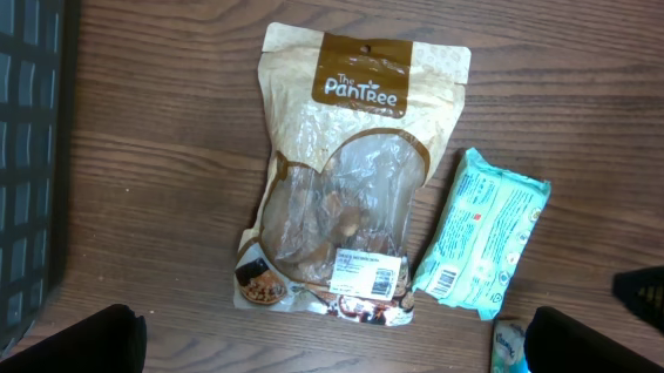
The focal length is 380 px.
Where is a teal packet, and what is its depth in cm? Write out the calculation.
Location: (498, 198)
Endpoints: (450, 306), (508, 170)
Size in the image = √((508 - 450)² + (306 - 170)²) = 148 px
Actual size ≈ 11.8 cm
Distance = focal length × actual size / size in the image = 380 × 11.8 / 148 = 30.3 cm
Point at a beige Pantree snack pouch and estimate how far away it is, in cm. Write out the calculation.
Location: (364, 96)
Endpoints: (332, 314), (367, 40)
Size in the image = √((367 - 332)² + (314 - 40)²) = 276 px
Actual size ≈ 21.7 cm
Distance = focal length × actual size / size in the image = 380 × 21.7 / 276 = 29.9 cm
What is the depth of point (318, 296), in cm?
30.0
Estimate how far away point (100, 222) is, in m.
0.314
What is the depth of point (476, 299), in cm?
30.8
